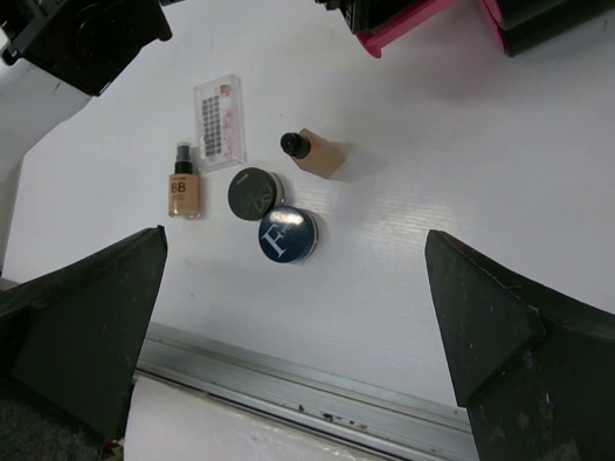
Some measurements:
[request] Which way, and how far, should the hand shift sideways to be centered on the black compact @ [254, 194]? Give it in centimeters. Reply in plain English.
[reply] The left/right gap between the gripper fingers and the black compact @ [254, 194] measures 6.1 cm to the left.
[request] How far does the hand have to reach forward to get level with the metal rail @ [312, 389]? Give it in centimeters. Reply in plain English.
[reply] The axial distance from the jaws to the metal rail @ [312, 389] is 6.5 cm.
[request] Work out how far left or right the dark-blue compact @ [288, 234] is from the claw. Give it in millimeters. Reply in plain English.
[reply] The left/right gap between the gripper fingers and the dark-blue compact @ [288, 234] measures 20 mm to the left.
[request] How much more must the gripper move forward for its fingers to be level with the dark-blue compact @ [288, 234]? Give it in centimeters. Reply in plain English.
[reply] The forward offset of the dark-blue compact @ [288, 234] from the gripper's fingertips along the gripper's pointing direction is 19.7 cm.
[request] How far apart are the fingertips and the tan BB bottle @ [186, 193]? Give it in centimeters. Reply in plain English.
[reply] The tan BB bottle @ [186, 193] is located 44.6 cm from the end effector's fingertips.
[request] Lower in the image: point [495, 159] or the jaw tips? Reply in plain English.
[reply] In the image, the jaw tips appear lower than point [495, 159].
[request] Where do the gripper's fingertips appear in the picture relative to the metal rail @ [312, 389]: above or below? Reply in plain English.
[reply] The gripper's fingertips appear above the metal rail @ [312, 389] in the picture.
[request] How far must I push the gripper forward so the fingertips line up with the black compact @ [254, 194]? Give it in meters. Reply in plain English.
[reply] The approach depth from the fingertips to the black compact @ [254, 194] is about 0.246 m.
